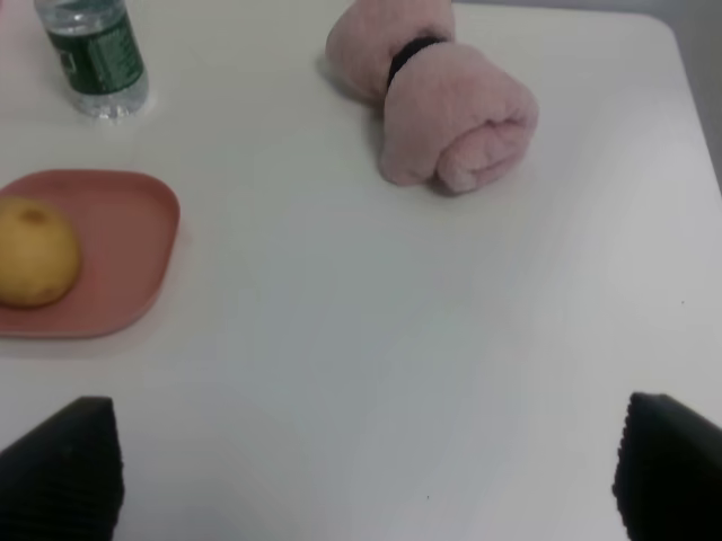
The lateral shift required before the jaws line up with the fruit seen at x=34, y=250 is 18.8 centimetres to the left.
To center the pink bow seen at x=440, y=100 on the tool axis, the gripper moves 6.1 centimetres to the right and 0.0 centimetres up.
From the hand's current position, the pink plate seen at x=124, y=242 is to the left.
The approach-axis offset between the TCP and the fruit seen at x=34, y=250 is 28.9 centimetres.
